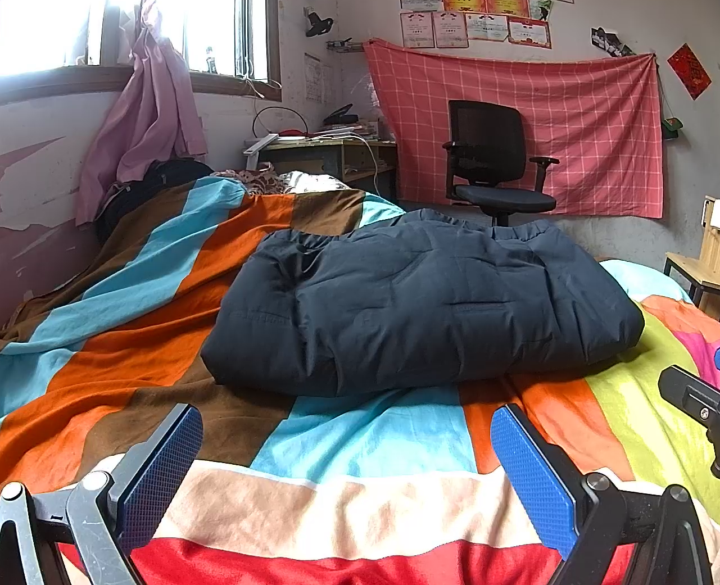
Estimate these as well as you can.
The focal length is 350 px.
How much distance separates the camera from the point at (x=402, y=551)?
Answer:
0.182 m
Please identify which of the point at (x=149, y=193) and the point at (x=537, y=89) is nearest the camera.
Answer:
the point at (x=149, y=193)
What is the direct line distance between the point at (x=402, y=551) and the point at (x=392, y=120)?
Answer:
2.063 m
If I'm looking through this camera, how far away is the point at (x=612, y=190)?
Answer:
1.649 m
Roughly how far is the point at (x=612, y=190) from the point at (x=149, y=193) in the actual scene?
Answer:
2.315 m
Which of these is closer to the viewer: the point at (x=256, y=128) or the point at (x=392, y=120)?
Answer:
the point at (x=256, y=128)
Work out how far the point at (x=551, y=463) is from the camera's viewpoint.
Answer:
0.072 m
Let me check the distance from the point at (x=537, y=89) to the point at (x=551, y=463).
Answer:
2.168 m
